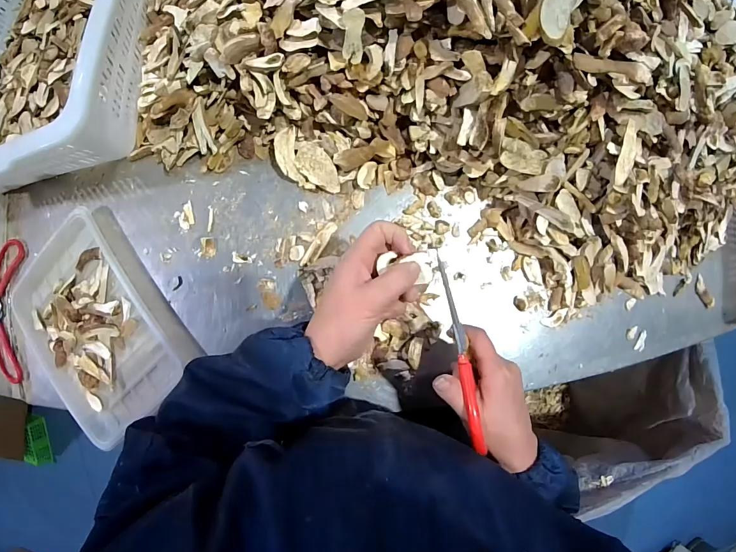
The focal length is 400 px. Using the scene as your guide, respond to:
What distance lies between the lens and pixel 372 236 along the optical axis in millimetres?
317

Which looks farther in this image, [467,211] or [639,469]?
[639,469]

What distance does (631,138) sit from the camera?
0.317 meters

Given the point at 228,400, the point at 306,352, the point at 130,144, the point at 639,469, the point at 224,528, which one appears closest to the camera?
the point at 224,528

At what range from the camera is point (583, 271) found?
0.419 metres

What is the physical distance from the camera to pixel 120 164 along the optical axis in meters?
0.423

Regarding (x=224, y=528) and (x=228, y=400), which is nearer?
(x=224, y=528)

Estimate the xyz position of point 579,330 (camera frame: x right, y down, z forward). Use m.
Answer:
(0.272, 0.073, 0.452)

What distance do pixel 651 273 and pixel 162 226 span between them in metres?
0.634

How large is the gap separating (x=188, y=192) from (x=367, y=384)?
0.308 m

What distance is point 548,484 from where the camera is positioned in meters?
0.306

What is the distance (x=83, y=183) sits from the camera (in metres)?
0.427

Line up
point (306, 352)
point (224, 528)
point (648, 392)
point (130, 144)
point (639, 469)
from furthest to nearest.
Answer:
point (648, 392) → point (639, 469) → point (130, 144) → point (306, 352) → point (224, 528)

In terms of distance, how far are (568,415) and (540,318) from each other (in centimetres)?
79.1

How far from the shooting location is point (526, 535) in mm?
217

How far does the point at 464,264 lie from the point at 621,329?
25.3cm

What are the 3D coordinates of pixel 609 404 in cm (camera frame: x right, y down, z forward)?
(61.6, 33.7, 83.3)

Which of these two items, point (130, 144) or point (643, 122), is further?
point (130, 144)

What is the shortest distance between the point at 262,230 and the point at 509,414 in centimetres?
32.1

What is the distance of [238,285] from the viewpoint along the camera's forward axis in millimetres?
432

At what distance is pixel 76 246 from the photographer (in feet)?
1.350

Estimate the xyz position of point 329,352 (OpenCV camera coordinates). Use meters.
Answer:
(-0.030, 0.059, 0.298)

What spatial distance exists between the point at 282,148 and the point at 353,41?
0.146 m
